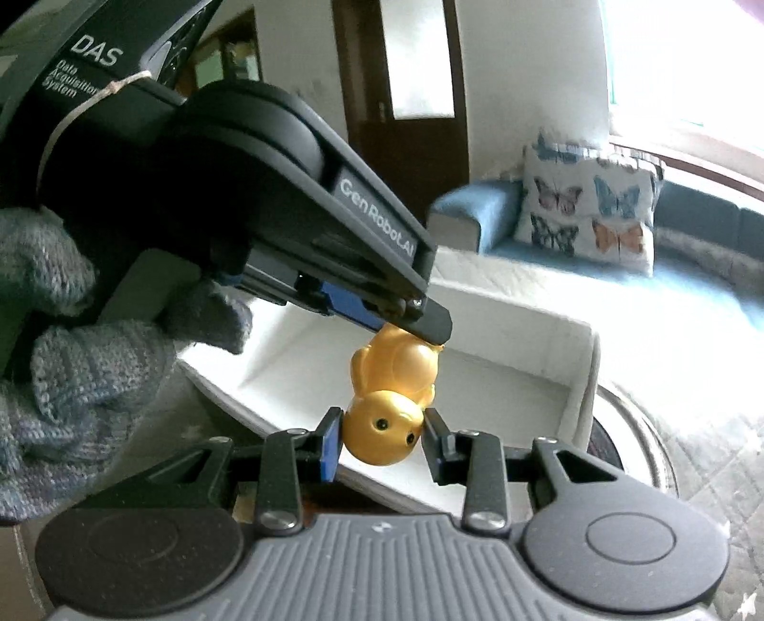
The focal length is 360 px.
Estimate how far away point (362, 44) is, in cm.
177.0
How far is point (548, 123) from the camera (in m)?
1.41
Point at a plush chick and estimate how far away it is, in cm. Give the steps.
Pixel: (394, 374)
Edges: (354, 389), (431, 403)
Size in pixels = sqrt((431 - 354)^2 + (403 - 389)^2) = 78 px
Physical size ≈ 3.0 cm
Distance = focal length * physical size / size in pixels = 360 * 3.0 / 78 = 13.8 cm
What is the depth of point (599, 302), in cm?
37.1
